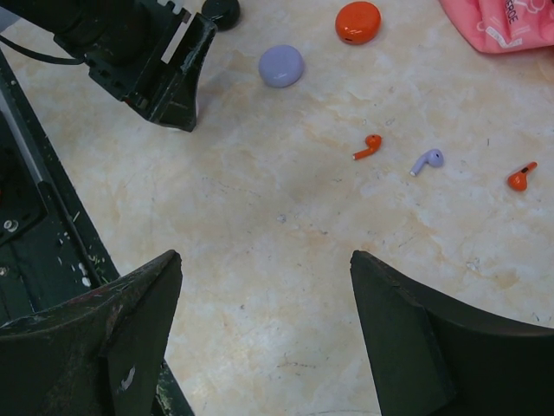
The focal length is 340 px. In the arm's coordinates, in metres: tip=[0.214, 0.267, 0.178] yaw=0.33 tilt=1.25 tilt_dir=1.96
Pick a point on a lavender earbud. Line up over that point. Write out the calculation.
Lavender earbud: pixel (434, 156)
Spot straight below the gripper: (302, 299)
Gap right in the image ≈ 0.126 m
Gap up in the image ≈ 0.123 m
Image right, in the arm's axes = (cos(yaw), sin(yaw)) = (cos(0.33), sin(0.33)) = (0.946, 0.324)
Image up, in the arm's axes = (-sin(yaw), cos(yaw)) = (-0.324, 0.946)
Move = gap right × image right + gap up × image up = 0.126 × (0.946, 0.324) + 0.123 × (-0.324, 0.946) = (0.079, 0.157) m
Target = tip + move = (0.214, 0.267) + (0.079, 0.157) = (0.293, 0.424) m
Distance to move = √(0.079² + 0.157²) = 0.176 m
Lined up already (within 0.02 m)? 0.176 ≥ 0.02, so no
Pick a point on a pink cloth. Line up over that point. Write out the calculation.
Pink cloth: pixel (497, 26)
Spot straight below the gripper: (302, 299)
Gap right in the image ≈ 0.197 m
Gap up in the image ≈ 0.244 m
Image right, in the arm's axes = (cos(yaw), sin(yaw)) = (cos(0.33), sin(0.33)) = (0.946, 0.324)
Image up, in the arm's axes = (-sin(yaw), cos(yaw)) = (-0.324, 0.946)
Move = gap right × image right + gap up × image up = 0.197 × (0.946, 0.324) + 0.244 × (-0.324, 0.946) = (0.107, 0.295) m
Target = tip + move = (0.214, 0.267) + (0.107, 0.295) = (0.321, 0.562) m
Distance to move = √(0.107² + 0.295²) = 0.314 m
Lined up already (within 0.02 m)? 0.314 ≥ 0.02, so no
